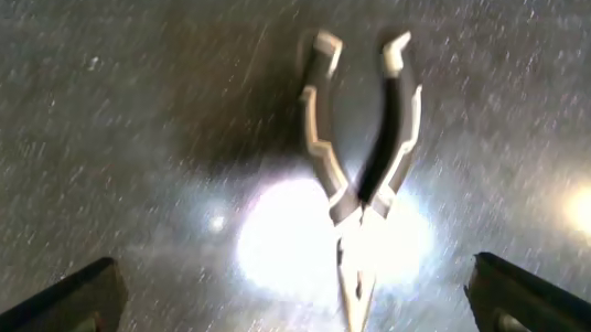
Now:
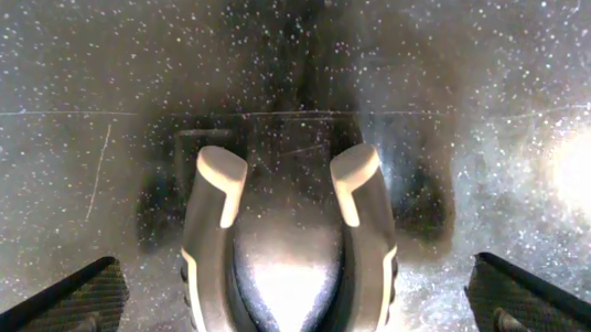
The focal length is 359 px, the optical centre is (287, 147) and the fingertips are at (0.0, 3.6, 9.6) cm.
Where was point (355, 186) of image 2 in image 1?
[402, 45]
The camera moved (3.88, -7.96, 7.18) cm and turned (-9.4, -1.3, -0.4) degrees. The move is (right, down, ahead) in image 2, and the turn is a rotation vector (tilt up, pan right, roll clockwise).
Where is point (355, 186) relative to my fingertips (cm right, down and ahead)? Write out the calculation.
In image 1: (402, 45)
Lens distortion: small
Corrected for the turn = (402, 45) rotated by (9.4, 1.3, 0.4) degrees = (420, -23)
Parallax in y = -23 - 186 = -209 px
Pixels from centre = -23 - 147 = -170 px
Depth = (focal length * move down - pixels from centre * move ahead) / parallax = (359 * (-7.96) - (-170) * 7.18) / (-209) = (-2857.64 - (-1220.6)) / (-209) = -1637.04 / (-209) = 7.8 cm
Right of the camera = (x - centre x) * depth / focal length = (355 - 287) * 7.8 / 359 = 1.5 cm
Down from the camera = (y - centre y) * depth / focal length = (186 - 147) * 7.8 / 359 = 0.8 cm
Offset = (right, down, depth) - fingertips = (1.5, 0.8, 7.8) - (0.0, 3.6, 9.6) = (1.5, -2.8, -1.8) cm
Would the fingertips close on that exact spot? no
